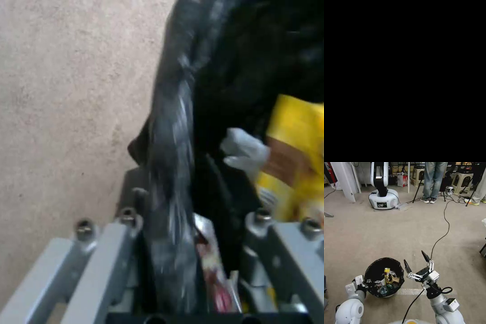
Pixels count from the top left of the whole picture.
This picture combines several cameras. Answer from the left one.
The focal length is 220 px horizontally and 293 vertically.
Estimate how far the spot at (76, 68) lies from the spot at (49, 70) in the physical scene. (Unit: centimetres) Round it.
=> ~5 centimetres
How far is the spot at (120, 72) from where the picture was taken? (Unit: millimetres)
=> ~443 millimetres
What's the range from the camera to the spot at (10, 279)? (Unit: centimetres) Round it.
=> ~30 centimetres
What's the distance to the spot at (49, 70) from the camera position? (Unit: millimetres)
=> ~411 millimetres
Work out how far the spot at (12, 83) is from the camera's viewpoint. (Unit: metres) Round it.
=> ~0.39 metres
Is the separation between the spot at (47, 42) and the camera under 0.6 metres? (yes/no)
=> Yes
